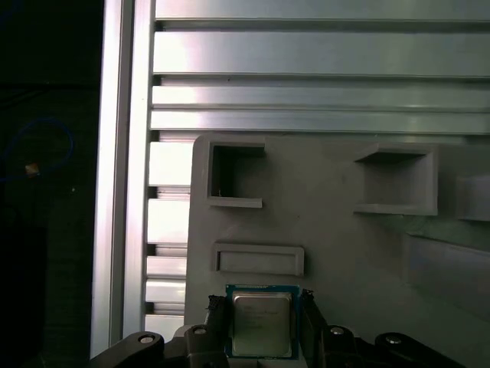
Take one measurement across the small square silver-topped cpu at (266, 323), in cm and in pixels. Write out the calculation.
Actual size ≈ 2.7 cm
Edges: (234, 323), (290, 324)
Size in pixels = √((290 − 234)² + (324 − 323)²) = 56 px
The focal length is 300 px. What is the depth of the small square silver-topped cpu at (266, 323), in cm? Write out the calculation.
Depth = focal length × actual size ÷ size in pixels = 300 × 2.7 ÷ 56 = 14.5 cm
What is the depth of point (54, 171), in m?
1.081
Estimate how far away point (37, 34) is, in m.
1.103
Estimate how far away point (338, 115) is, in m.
0.212
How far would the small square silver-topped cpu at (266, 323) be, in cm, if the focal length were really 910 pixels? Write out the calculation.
Depth = focal length × actual size ÷ size in pixels = 910 × 2.7 ÷ 56 = 43.9 cm
